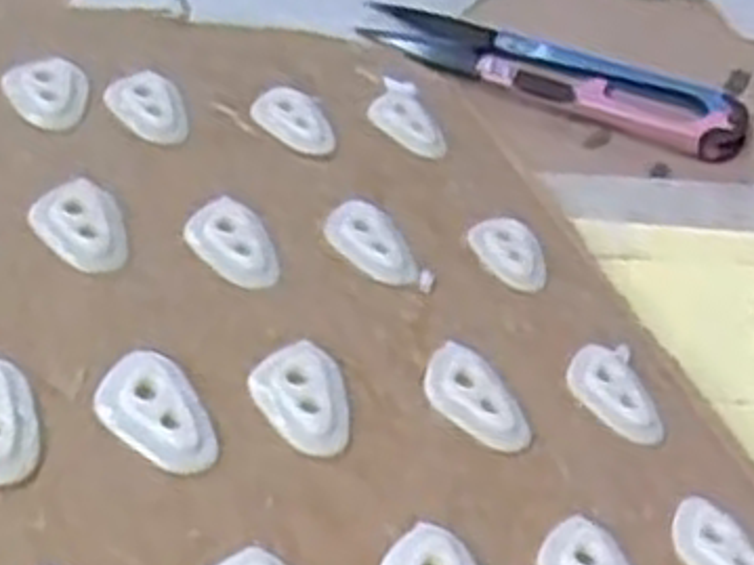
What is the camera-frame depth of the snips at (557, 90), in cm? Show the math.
Edge pixels: (366, 9), (749, 137)
Physical size parallel to the image plane ≈ 10.3 cm
Apparent size = √((749 − 366)² + (137 − 9)²) = 404 px
Focal length ≈ 1430 px
Depth = focal length × physical size / apparent size = 1430 × 10.3 / 404 = 36.5 cm
